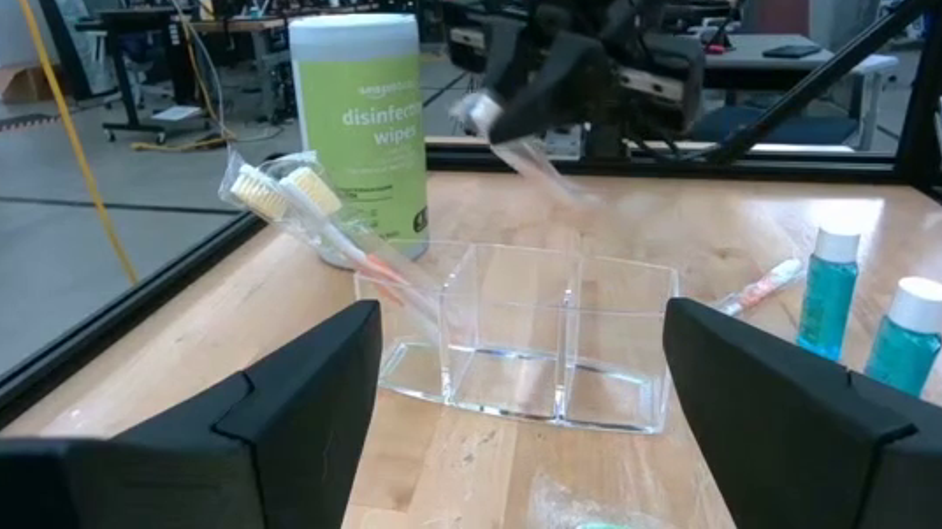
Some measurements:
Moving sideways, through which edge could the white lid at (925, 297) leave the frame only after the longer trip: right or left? left
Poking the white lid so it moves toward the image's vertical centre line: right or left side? right
